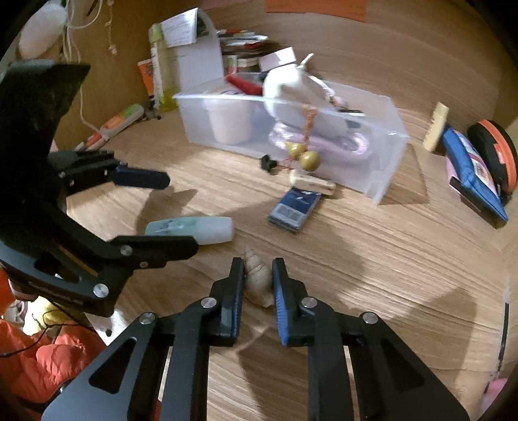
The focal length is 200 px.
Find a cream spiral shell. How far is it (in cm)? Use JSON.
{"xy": [257, 278], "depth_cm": 10.7}
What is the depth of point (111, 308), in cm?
6.6
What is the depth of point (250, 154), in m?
0.222
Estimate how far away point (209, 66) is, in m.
0.296
